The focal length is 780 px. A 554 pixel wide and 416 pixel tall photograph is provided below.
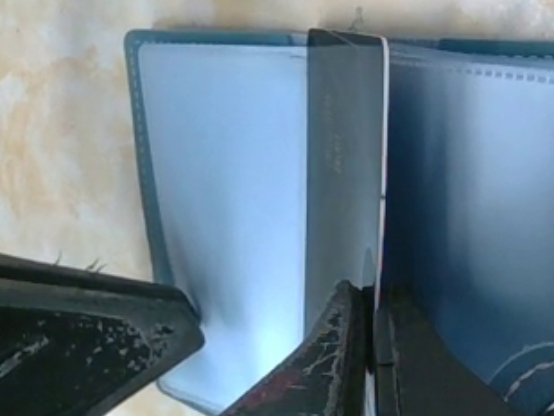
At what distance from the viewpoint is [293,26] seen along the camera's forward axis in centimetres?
17.6

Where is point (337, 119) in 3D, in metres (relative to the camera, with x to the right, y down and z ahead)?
(0.012, -0.018, 0.153)

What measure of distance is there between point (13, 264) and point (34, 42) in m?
0.102

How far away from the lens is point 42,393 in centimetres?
19.0

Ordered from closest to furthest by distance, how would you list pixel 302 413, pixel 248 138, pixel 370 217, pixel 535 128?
pixel 302 413 → pixel 535 128 → pixel 370 217 → pixel 248 138

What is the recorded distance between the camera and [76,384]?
0.192 meters

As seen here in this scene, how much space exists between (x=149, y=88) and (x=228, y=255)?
47 millimetres

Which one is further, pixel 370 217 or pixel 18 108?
pixel 18 108

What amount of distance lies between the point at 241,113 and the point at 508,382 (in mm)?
99

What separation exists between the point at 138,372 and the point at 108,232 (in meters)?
0.068

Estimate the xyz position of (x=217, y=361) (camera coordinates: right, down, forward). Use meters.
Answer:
(-0.015, 0.041, 0.212)

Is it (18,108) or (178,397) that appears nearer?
(178,397)

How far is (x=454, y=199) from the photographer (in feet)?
0.431

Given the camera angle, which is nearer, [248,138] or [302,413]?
[302,413]

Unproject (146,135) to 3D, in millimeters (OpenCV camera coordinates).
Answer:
(-34, -19, 212)

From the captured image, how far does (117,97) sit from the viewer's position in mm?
237

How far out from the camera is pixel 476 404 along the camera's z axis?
8.5cm

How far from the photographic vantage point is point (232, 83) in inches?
7.21

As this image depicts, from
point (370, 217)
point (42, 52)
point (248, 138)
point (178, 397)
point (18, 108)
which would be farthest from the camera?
point (18, 108)

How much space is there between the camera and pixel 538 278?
0.397 ft

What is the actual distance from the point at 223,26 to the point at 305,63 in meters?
0.038

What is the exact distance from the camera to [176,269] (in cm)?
21.7

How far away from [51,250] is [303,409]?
0.216 metres
